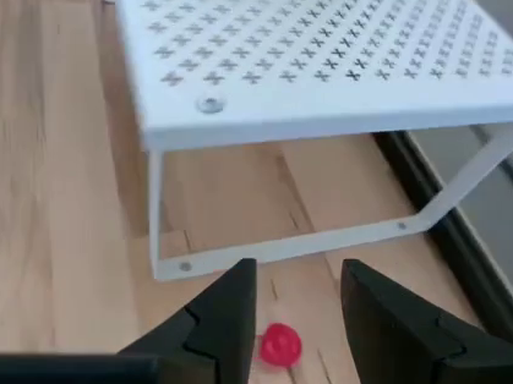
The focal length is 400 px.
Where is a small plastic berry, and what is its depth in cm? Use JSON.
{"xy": [282, 345], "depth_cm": 23.0}
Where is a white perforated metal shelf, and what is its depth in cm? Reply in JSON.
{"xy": [322, 59], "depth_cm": 18.1}
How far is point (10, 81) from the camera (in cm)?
30.8
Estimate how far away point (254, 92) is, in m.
0.157
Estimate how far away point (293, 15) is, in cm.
19.7
